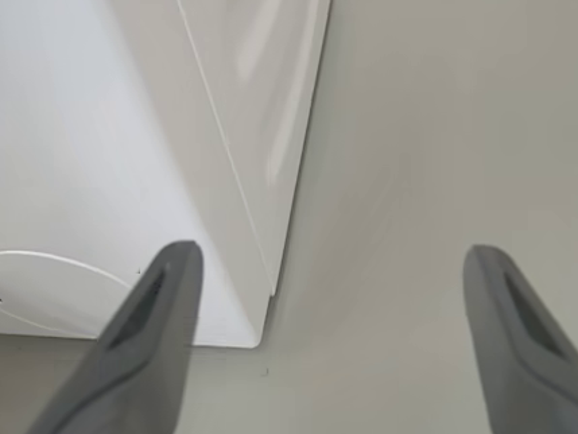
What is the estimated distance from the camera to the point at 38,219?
0.974 feet

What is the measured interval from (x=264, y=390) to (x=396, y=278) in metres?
0.107

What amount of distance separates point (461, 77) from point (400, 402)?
0.262 m

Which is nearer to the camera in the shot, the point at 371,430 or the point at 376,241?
the point at 371,430

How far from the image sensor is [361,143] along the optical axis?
0.494 meters

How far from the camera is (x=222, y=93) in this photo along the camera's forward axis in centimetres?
30.2

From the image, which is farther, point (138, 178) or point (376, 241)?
point (376, 241)

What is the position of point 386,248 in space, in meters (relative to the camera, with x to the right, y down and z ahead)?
(0.066, 0.022, 0.437)

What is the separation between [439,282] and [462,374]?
0.198 ft

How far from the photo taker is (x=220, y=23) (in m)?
0.294

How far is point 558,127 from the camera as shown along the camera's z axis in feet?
1.519

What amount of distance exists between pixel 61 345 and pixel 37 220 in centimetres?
16.5

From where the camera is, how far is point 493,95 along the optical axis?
493 millimetres

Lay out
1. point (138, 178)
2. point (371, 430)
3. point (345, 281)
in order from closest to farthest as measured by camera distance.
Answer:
point (138, 178) < point (371, 430) < point (345, 281)

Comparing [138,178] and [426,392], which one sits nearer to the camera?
[138,178]

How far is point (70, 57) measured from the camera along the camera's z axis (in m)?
0.207

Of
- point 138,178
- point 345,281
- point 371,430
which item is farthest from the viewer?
point 345,281

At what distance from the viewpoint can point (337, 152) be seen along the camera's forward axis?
49.3 cm

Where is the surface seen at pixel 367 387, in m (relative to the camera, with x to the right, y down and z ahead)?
(0.046, 0.098, 0.386)

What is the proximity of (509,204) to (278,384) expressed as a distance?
0.627ft

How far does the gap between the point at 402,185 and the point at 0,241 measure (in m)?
0.263

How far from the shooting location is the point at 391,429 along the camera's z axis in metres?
0.368

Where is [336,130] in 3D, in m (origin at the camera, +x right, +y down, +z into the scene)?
(0.038, -0.066, 0.506)
